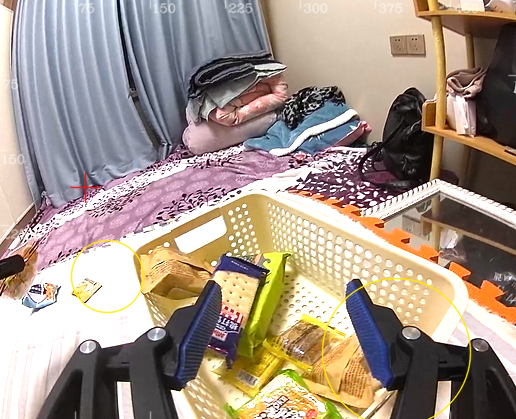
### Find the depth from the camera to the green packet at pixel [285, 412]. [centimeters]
roughly 14.8cm

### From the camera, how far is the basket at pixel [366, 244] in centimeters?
roughly 20.3cm

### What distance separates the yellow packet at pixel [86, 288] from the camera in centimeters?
roughly 38.8cm

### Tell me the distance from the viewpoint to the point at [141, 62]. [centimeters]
roughly 122.2cm

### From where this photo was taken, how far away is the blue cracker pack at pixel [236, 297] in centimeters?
roughly 22.1cm

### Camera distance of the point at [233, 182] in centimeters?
roughly 96.3cm

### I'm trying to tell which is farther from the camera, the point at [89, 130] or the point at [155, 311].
the point at [89, 130]

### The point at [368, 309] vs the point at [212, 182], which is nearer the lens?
the point at [368, 309]

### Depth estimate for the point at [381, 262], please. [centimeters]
roughly 19.2cm

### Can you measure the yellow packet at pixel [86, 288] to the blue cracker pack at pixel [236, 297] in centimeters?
roughly 36.5cm

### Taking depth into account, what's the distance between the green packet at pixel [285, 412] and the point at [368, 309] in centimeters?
roughly 13.7cm

